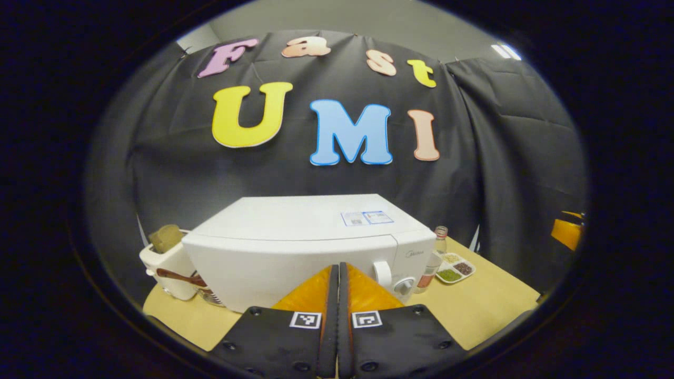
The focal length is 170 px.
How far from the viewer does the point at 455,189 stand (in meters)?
0.77

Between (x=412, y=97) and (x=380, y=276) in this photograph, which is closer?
(x=380, y=276)

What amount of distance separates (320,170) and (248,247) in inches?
19.82

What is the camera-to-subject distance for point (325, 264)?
0.687 ft

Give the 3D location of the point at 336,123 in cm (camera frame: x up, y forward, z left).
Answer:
(32.8, 65.0, 0.5)

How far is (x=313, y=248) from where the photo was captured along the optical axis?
20.8 cm

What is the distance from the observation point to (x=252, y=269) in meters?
0.20

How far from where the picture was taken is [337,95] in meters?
0.64

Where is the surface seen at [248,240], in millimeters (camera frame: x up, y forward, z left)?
(-80, 215, 131)

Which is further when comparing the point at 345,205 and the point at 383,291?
the point at 345,205

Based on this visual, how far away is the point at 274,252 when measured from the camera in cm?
19.7

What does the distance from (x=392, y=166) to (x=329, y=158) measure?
0.929ft

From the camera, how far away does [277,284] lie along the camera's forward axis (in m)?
0.21

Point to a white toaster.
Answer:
[168,268]

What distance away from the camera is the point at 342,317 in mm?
67

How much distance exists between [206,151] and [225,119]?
0.17 m

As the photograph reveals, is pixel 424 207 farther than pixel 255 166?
Yes

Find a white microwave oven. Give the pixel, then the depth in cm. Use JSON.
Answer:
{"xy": [295, 252], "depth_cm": 20.1}

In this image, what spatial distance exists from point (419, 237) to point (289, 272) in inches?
7.98
